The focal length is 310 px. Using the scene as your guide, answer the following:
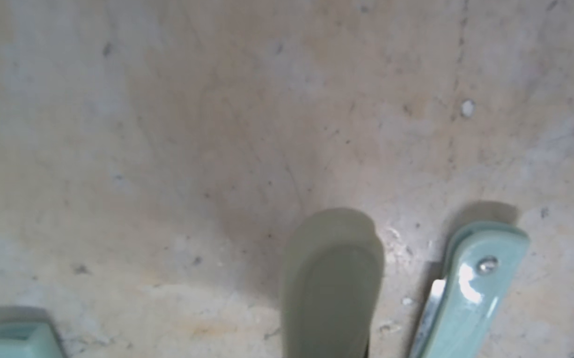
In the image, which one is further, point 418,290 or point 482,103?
point 418,290

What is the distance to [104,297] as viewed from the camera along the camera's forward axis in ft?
0.345

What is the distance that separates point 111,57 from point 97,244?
51 mm

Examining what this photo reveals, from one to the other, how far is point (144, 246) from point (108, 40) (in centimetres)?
5.3

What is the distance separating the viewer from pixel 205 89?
80mm

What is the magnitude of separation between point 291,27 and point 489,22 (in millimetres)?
47

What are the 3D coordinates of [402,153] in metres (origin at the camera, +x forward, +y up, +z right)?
(0.086, 0.007, 0.033)

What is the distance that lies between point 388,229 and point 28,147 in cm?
10.0

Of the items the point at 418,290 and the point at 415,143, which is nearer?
the point at 415,143

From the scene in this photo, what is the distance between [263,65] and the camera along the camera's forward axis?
77 mm

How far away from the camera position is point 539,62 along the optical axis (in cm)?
7.6

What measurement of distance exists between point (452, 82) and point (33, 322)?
0.145 metres

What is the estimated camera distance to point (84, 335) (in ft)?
0.367

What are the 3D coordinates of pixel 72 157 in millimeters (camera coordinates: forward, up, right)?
(87, 5, -55)

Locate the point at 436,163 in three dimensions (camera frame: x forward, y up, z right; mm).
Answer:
(87, 4, 43)

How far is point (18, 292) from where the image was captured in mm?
104

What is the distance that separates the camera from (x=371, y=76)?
7.8 cm

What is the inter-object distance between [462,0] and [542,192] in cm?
6.0

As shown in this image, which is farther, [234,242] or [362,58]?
[234,242]

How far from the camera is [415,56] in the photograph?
7.6 centimetres

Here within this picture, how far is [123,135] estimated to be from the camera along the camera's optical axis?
0.277 ft
